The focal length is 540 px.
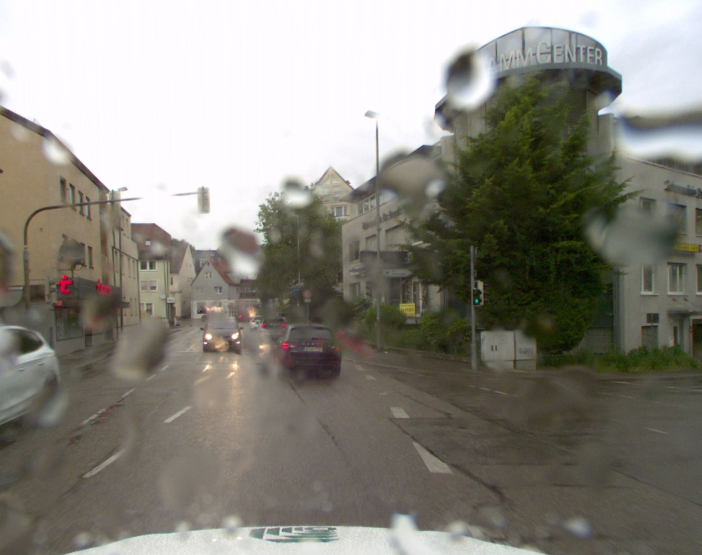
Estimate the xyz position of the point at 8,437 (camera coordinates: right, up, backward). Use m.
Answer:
(-4.76, -2.18, -6.72)

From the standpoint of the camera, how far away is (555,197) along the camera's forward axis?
20251 millimetres

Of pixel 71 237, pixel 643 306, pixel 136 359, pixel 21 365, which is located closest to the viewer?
pixel 21 365

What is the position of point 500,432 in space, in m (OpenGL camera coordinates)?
(2.11, -2.25, -8.00)

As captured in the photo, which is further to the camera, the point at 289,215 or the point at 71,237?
the point at 289,215

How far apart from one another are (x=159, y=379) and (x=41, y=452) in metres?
7.71

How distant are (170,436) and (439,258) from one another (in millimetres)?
16905

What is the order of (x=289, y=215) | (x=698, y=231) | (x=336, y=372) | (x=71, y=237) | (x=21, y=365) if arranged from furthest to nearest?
(x=289, y=215) > (x=698, y=231) > (x=71, y=237) > (x=336, y=372) > (x=21, y=365)

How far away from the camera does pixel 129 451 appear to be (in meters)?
5.98

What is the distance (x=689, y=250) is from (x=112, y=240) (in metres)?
33.7

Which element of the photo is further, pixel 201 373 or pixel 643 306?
pixel 643 306

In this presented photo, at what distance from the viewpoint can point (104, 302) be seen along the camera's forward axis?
26.5 metres

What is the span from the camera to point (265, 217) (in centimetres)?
5401

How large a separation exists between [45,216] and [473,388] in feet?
62.2

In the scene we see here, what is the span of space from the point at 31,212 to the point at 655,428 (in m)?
22.6

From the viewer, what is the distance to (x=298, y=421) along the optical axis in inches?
316

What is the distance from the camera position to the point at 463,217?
21976 mm

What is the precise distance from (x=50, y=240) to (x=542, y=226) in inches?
779

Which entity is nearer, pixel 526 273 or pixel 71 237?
pixel 526 273

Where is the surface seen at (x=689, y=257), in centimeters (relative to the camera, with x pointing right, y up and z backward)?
(1806, 93, -3199)

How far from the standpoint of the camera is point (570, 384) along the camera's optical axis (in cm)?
1642

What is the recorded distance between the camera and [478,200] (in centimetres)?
1985

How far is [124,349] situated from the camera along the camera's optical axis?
84.6ft
